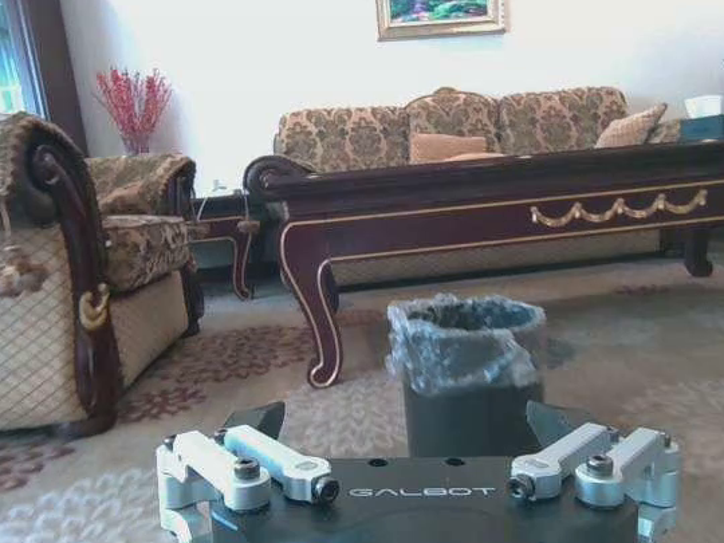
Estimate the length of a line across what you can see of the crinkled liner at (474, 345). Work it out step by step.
Real span ~ 21.1 cm
Opposite edges: (392, 345), (543, 345)
Span in the image = 543 - 392 = 151 px
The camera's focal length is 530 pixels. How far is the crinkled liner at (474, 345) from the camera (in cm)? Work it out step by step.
Distance = focal length * real span / span in the image = 530 * 21.1 / 151 = 74.1 cm
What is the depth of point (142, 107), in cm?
304.7
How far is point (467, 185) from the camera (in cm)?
124.9
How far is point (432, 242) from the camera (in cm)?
127.4
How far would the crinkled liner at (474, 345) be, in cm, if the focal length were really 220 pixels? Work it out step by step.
Distance = focal length * real span / span in the image = 220 * 21.1 / 151 = 30.7 cm
